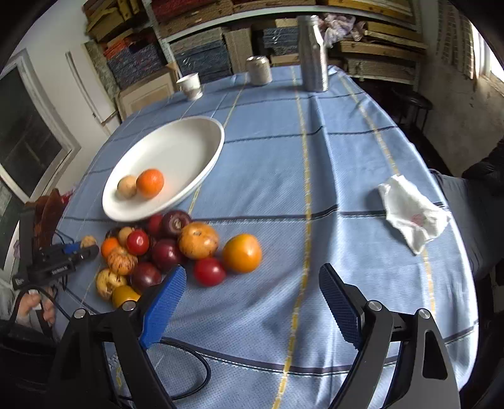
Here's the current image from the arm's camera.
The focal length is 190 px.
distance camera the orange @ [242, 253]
18 cm.
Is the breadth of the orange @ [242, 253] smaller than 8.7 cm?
Yes.
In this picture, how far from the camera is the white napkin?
17 cm.
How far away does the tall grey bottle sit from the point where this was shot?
34 cm.
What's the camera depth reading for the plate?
35 cm.
